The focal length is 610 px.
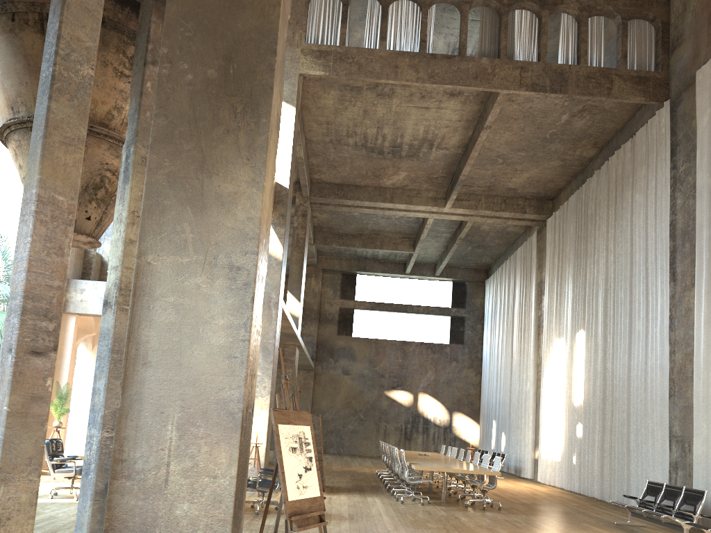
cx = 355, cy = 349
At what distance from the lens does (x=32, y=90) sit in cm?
744

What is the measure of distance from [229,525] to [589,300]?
44.5ft

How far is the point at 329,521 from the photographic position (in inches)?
355

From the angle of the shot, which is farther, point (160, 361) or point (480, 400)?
point (480, 400)

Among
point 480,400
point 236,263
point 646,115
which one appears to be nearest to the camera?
point 236,263

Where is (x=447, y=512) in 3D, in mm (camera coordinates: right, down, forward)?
(1653, 2940, 10962)

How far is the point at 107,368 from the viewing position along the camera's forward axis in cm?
644

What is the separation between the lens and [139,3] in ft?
24.4

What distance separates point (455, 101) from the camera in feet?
48.4

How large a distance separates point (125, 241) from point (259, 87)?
2.24 metres

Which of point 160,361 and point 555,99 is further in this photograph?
point 555,99

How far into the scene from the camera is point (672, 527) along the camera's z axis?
31.5ft

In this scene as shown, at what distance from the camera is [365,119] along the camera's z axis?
1596 centimetres

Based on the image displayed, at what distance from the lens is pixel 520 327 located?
22491 mm

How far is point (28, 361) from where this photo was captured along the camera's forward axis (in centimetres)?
466

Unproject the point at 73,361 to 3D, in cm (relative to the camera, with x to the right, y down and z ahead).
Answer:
(-633, 28, 1372)

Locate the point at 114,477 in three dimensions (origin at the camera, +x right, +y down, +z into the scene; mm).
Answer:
(-2067, 1107, 5242)

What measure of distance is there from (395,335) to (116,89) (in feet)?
166

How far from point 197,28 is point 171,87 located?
64 cm

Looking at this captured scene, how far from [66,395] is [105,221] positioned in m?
5.14

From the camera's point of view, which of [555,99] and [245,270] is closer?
[245,270]

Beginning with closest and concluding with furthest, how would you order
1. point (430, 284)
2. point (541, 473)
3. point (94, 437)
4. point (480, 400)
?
point (94, 437) → point (541, 473) → point (480, 400) → point (430, 284)

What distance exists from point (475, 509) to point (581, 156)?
428 inches
